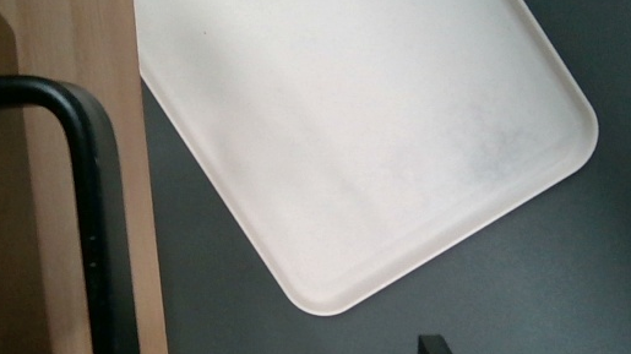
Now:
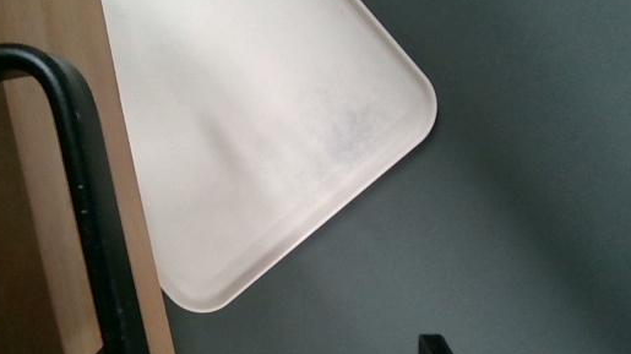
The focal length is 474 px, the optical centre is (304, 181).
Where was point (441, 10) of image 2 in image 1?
[614, 38]
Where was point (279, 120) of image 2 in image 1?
[426, 130]
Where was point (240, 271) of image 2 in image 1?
[362, 277]
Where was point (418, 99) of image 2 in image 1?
[575, 127]
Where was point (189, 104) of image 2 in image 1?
[334, 101]
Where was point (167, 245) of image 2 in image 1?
[289, 242]
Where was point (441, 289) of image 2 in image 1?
[566, 322]
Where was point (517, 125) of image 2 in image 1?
out of view
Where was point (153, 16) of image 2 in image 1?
[309, 6]
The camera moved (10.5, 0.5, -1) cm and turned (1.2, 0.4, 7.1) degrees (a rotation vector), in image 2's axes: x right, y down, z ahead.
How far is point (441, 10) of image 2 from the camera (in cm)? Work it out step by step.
In image 1: (614, 38)
Lens distortion: small
Without the rotation = (614, 38) rotated by (-1.2, -0.4, -7.1) degrees = (588, 13)
Disparity in x = 588 - 441 = 147 px
Pixels from centre = 588 - 304 = 284 px
Depth = (focal length · move right - pixels from centre · move ahead) / disparity = (474 · 10.5 - 284 · (-1)) / 147 = (4977 - (-284)) / 147 = 5261 / 147 = 35.8 cm
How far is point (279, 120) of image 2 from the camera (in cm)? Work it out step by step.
In image 1: (426, 130)
Lens distortion: small
Without the rotation = (426, 130) rotated by (-1.2, -0.4, -7.1) degrees = (416, 126)
Disparity in x = 416 - 279 = 137 px
Pixels from centre = 416 - 304 = 112 px
Depth = (focal length · move right - pixels from centre · move ahead) / disparity = (474 · 10.5 - 112 · (-1)) / 137 = (4977 - (-112)) / 137 = 5089 / 137 = 37.1 cm
